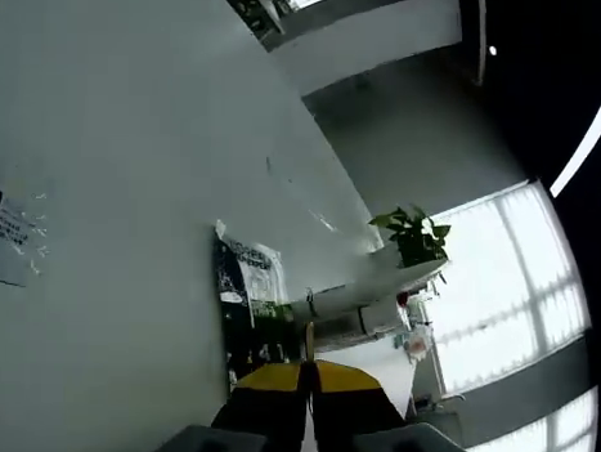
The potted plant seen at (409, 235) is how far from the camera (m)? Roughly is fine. 1.1
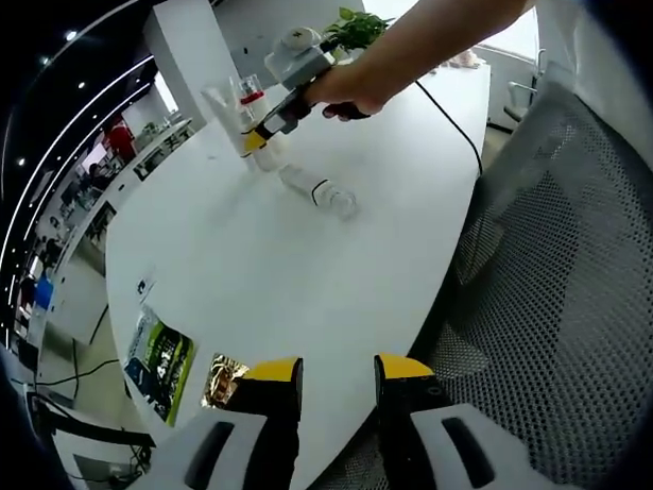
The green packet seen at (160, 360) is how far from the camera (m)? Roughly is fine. 0.2
